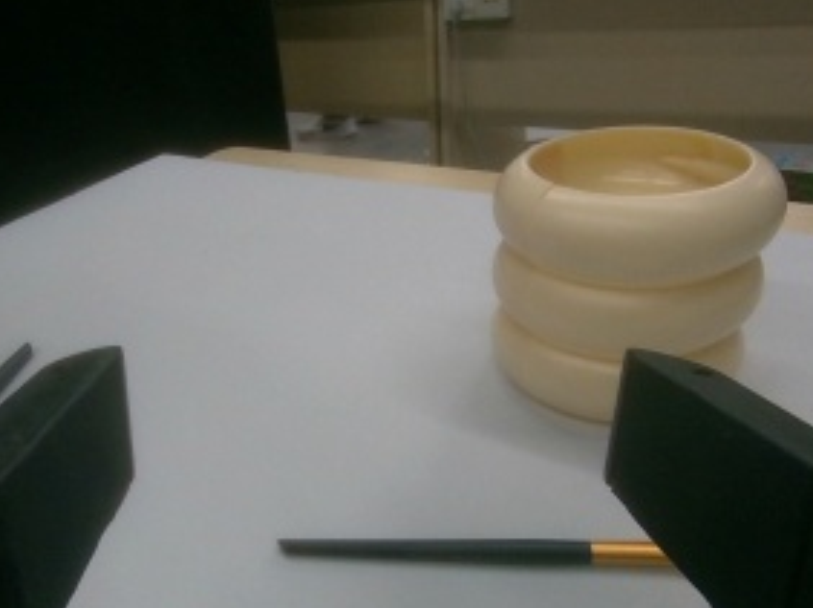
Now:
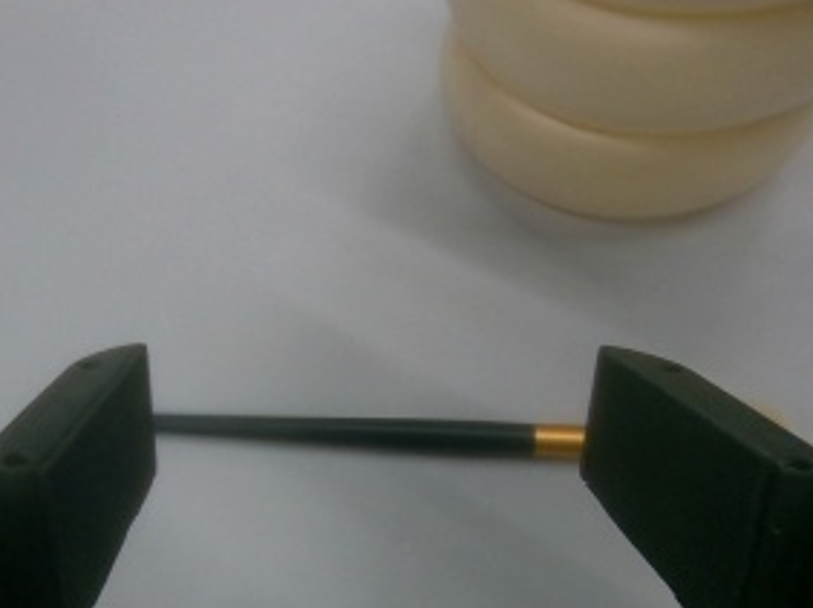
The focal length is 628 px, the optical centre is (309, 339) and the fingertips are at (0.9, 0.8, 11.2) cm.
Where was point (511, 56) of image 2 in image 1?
[539, 314]
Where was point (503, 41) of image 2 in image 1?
[533, 307]
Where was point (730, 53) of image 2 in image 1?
[670, 308]
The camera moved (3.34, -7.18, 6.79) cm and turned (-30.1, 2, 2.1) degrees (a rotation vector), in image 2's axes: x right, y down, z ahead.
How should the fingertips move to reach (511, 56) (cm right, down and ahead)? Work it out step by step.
Same point in image 1: (539, 314)
Lens distortion: small
Without the rotation = (539, 314) rotated by (30.1, -2, -2.1) degrees = (546, -67)
Disparity in y = -67 - 56 = -123 px
Pixels from centre = -67 - 339 = -406 px
Depth = (focal length * move down - pixels from centre * move ahead) / disparity = (628 * (-7.18) - (-406) * 6.79) / (-123) = (-4509.04 - (-2756.74)) / (-123) = -1752.3 / (-123) = 14.2 cm
Right of the camera = (x - centre x) * depth / focal length = (511 - 309) * 14.2 / 628 = 4.6 cm
Down from the camera = (y - centre y) * depth / focal length = (56 - 339) * 14.2 / 628 = -6.4 cm
From the fingertips = (right, down, depth) - fingertips = (4.6, -6.4, 14.2) - (0.9, 0.8, 11.2) = (3.7, -7.2, 3.0) cm
If I closed now, would that point be between the fingertips? no
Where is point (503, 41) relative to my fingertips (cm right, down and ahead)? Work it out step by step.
Same point in image 1: (533, 307)
Lens distortion: small
Without the rotation = (533, 307) rotated by (30.1, -2, -2.1) degrees = (540, -76)
Disparity in y = -76 - 41 = -117 px
Pixels from centre = -76 - 339 = -415 px
Depth = (focal length * move down - pixels from centre * move ahead) / disparity = (628 * (-7.18) - (-415) * 6.79) / (-117) = (-4509.04 - (-2817.85)) / (-117) = -1691.19 / (-117) = 14.5 cm
Right of the camera = (x - centre x) * depth / focal length = (503 - 309) * 14.5 / 628 = 4.5 cm
Down from the camera = (y - centre y) * depth / focal length = (41 - 339) * 14.5 / 628 = -6.9 cm
From the fingertips = (right, down, depth) - fingertips = (4.5, -6.9, 14.5) - (0.9, 0.8, 11.2) = (3.6, -7.7, 3.3) cm
If I closed now, would that point be between the fingertips? no
